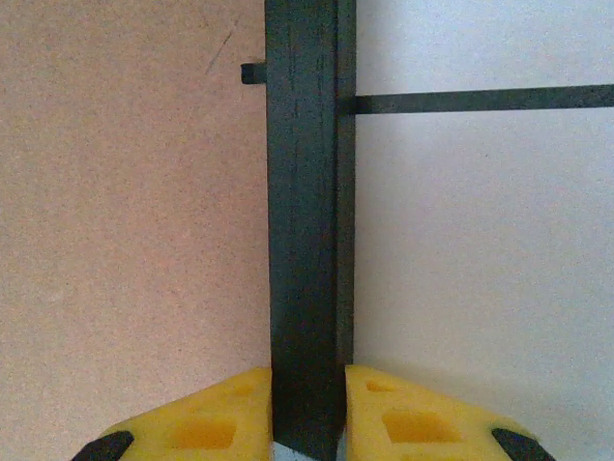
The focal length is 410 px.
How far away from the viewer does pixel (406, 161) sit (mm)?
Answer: Looks like 88mm.
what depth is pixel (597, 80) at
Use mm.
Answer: The camera is 75mm from pixel (597, 80).
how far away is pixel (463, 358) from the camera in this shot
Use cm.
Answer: It's 8.9cm away.
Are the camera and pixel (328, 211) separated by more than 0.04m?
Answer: Yes
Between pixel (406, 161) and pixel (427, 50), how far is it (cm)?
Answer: Around 2.3cm.
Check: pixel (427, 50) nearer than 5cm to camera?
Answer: No
